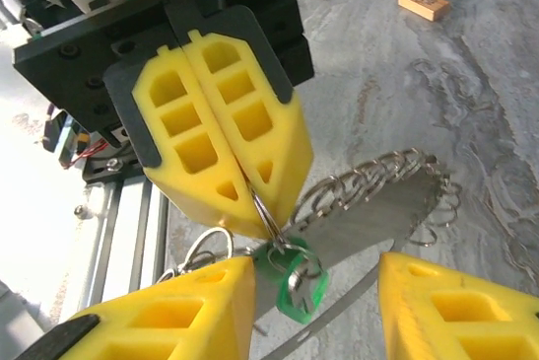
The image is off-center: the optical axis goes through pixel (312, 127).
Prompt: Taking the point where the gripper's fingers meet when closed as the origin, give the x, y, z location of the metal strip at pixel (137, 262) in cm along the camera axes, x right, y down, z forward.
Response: -14.3, 7.4, 21.5

